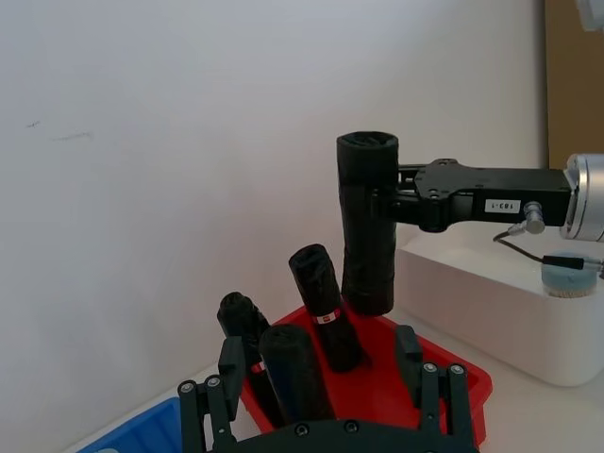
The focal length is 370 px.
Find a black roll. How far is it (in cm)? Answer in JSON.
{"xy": [311, 264], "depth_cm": 39.1}
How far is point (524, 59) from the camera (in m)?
0.758
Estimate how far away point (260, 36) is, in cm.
49.0
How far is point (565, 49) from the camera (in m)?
0.716
